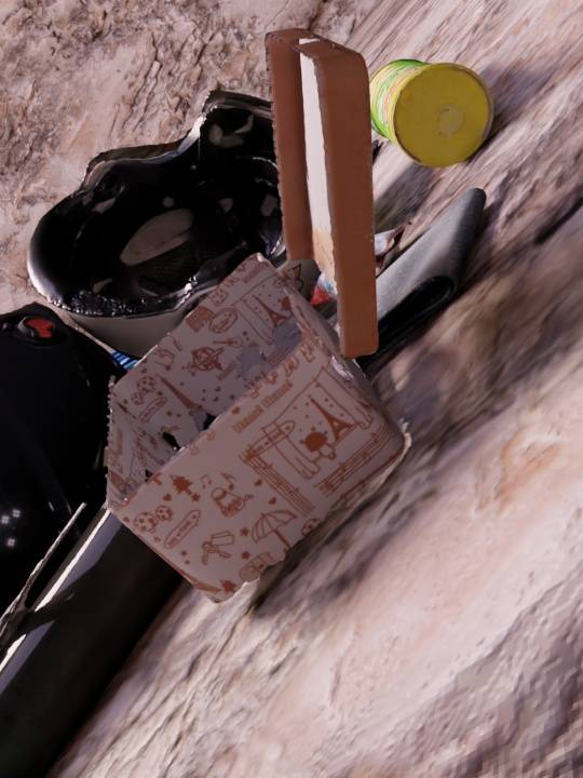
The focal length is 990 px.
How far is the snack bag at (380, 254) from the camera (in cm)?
71.4
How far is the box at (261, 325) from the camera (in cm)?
51.3
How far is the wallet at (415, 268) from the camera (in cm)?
60.1
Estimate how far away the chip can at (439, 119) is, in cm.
79.1
